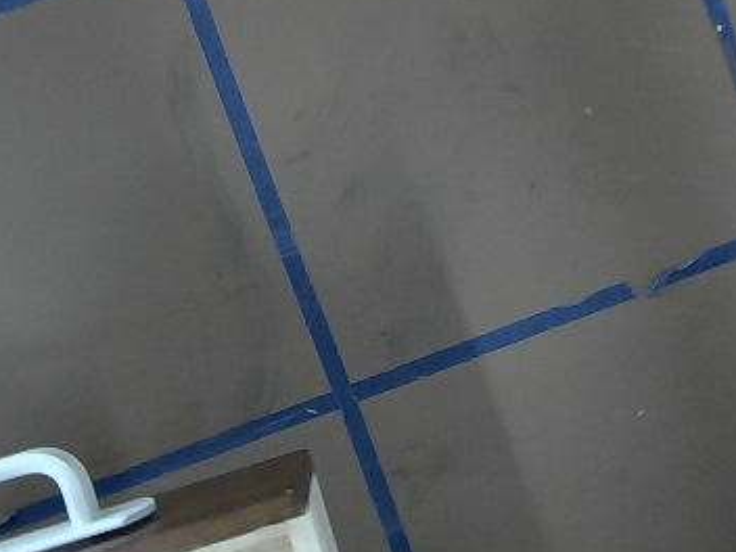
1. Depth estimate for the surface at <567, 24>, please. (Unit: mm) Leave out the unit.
470
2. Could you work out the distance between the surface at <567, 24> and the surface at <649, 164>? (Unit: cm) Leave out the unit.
8.1
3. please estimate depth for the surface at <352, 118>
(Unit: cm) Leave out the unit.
47.1
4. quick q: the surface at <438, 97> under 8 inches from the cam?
no
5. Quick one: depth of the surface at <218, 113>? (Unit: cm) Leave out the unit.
46.7
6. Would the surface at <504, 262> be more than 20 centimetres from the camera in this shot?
yes
